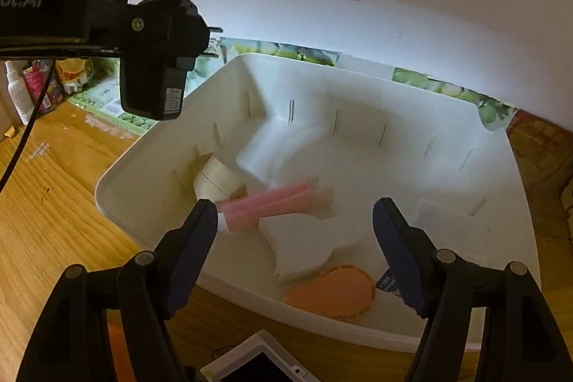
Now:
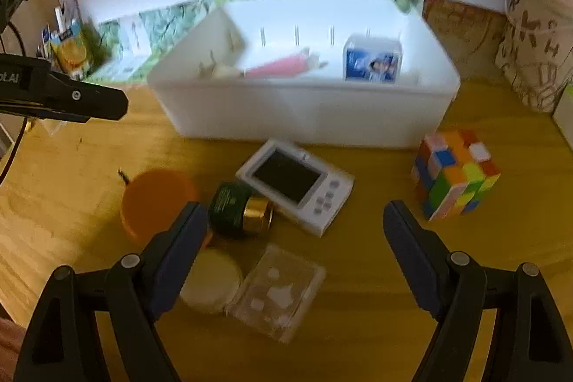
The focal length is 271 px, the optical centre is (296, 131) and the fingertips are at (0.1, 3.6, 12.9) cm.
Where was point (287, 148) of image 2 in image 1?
[275, 356]
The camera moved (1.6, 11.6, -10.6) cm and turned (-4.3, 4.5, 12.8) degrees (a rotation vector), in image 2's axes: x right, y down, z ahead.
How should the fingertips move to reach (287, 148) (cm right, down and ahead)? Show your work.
Same point in image 1: (275, 356)
Lens distortion: too large to triangulate
Depth by eye ≈ 24.3 cm
Right of the camera = (x - centre x) * depth / focal length = (287 - 296) * 24.3 / 271 = -0.8 cm
Down from the camera = (y - centre y) * depth / focal length = (148 - 131) * 24.3 / 271 = 1.5 cm
From the fingertips = (right, down, depth) - fingertips = (-0.8, 1.5, 24.3) - (0.1, 3.6, 12.9) = (-0.9, -2.1, 11.4) cm
Is that point where the fingertips would close? no
